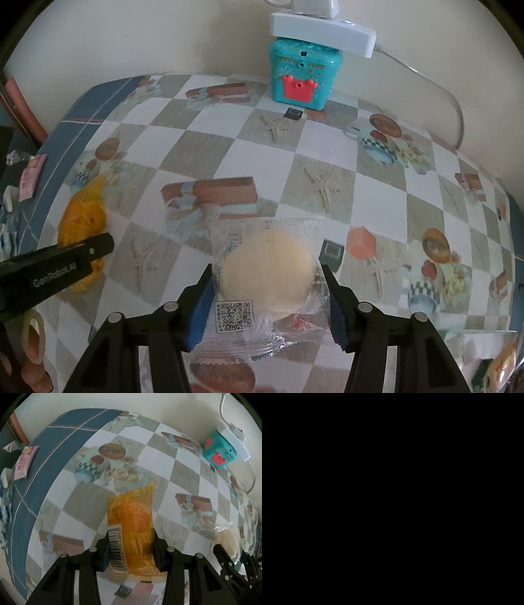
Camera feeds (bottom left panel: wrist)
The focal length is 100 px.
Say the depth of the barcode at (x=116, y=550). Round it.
Maybe 9 cm.
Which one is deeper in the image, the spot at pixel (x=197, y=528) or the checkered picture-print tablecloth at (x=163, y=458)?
The checkered picture-print tablecloth at (x=163, y=458) is deeper.
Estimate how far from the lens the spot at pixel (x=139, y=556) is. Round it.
Depth: 8 cm.
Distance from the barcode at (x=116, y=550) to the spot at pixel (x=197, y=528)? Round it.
Approximately 14 cm.
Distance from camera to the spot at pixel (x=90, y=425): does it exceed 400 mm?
No.
